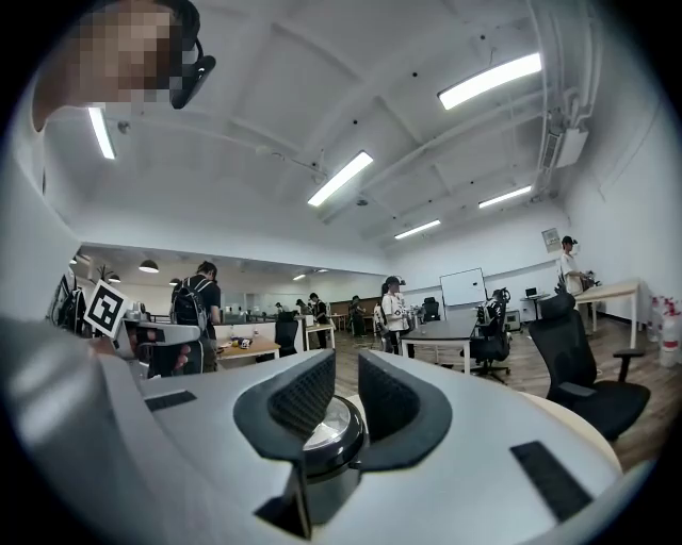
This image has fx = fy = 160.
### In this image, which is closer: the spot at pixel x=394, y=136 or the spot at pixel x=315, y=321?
the spot at pixel x=394, y=136

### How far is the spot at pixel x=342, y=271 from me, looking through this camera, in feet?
15.2 feet

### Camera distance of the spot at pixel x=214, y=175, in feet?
8.0 feet

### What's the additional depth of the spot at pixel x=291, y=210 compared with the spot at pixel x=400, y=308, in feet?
5.1 feet

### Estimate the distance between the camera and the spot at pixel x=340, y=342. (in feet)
16.7 feet

